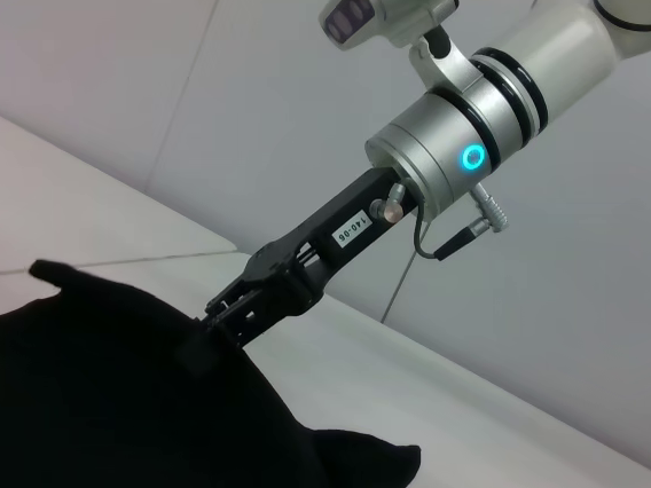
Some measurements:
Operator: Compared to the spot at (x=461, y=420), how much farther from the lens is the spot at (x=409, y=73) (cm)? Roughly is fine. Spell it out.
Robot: Nineteen centimetres
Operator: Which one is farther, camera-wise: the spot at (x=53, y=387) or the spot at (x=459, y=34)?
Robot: The spot at (x=459, y=34)
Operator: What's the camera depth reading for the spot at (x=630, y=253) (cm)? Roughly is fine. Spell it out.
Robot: Seventy-nine centimetres
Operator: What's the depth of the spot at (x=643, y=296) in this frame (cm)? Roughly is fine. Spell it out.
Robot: Seventy-nine centimetres
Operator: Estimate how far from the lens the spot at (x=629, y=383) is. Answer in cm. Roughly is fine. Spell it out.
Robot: Eighty centimetres
